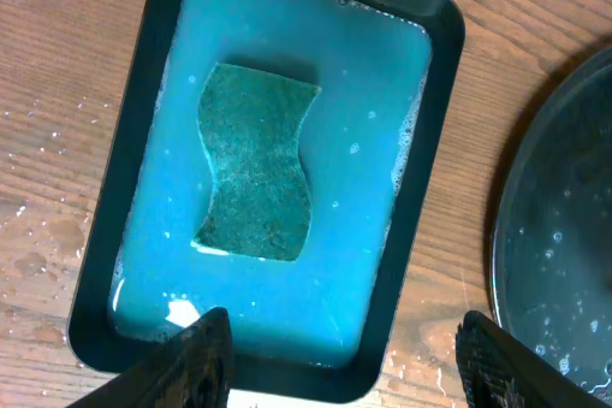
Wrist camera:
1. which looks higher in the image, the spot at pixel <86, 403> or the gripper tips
The gripper tips.
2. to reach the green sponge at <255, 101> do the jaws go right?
No.
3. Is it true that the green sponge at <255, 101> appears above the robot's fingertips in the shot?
Yes.
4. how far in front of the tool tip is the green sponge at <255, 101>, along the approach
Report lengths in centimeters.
16.8
